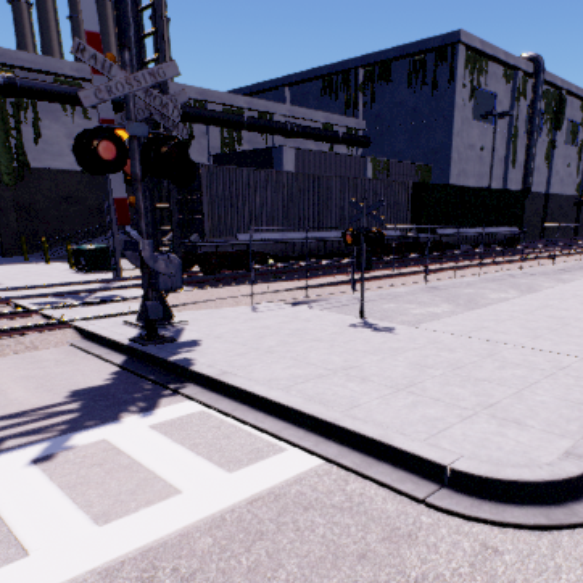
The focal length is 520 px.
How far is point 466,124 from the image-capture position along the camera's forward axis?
4431cm

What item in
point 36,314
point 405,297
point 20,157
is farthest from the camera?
point 20,157

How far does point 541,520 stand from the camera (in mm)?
4178

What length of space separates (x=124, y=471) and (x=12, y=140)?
103 ft

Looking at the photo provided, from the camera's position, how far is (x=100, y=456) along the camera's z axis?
233 inches

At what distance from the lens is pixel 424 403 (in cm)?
666

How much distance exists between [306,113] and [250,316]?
35044mm

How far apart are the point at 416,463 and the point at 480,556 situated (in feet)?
4.51

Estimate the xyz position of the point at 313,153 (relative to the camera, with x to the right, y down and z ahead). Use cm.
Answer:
(160, -874, 3565)

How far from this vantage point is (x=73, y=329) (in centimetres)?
1212

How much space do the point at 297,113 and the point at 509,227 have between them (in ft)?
63.7

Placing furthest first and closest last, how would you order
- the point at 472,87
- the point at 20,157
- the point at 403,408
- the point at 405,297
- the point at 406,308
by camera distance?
the point at 472,87 > the point at 20,157 > the point at 405,297 > the point at 406,308 > the point at 403,408

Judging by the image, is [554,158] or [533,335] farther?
[554,158]

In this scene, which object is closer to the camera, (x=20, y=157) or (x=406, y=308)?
(x=406, y=308)

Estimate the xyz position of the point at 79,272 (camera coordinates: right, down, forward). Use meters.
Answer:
(-8.85, -0.59, 23.04)

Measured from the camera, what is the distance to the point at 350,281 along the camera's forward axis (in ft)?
61.2

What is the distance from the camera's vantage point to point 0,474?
557 cm

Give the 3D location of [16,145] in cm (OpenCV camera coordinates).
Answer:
(-1520, -781, 3199)

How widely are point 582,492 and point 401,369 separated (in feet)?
12.5

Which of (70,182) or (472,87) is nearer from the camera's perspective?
(70,182)

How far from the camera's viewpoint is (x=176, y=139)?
10216 mm

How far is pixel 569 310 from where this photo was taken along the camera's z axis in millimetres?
13443

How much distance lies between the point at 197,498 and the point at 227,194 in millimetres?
16295
